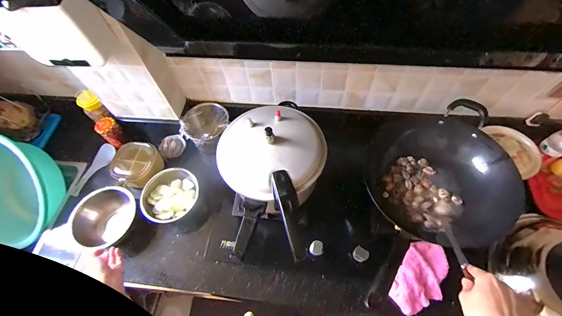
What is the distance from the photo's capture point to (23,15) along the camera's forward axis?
52.0cm

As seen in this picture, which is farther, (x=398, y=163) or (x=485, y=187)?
(x=398, y=163)

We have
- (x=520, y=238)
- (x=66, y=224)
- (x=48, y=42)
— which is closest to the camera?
(x=48, y=42)

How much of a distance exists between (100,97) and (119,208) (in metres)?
0.362

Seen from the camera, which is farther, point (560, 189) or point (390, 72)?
point (560, 189)

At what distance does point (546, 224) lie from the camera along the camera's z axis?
2.431 ft

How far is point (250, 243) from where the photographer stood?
757mm

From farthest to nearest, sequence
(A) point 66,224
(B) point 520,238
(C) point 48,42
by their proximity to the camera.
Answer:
(A) point 66,224, (B) point 520,238, (C) point 48,42

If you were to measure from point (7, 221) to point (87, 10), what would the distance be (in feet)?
3.126

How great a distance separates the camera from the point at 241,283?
0.721 meters

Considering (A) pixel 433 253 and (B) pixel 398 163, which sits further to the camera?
(B) pixel 398 163

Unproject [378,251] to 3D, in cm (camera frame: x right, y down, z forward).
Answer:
(26.5, 25.2, 70.5)

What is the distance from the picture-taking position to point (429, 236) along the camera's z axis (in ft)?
2.170

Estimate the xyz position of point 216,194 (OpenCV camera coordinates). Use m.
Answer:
(-0.215, 0.121, 0.876)

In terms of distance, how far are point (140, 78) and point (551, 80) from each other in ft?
3.681

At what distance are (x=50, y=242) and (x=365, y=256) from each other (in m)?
0.936

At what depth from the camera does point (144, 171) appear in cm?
83.4

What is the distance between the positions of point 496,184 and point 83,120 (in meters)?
1.395

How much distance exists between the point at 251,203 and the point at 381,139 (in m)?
0.483

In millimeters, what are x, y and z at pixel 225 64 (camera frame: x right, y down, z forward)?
(-167, -283, 792)

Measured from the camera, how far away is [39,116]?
98.0cm

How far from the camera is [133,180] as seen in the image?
82.6 centimetres

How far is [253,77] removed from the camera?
2.717 feet
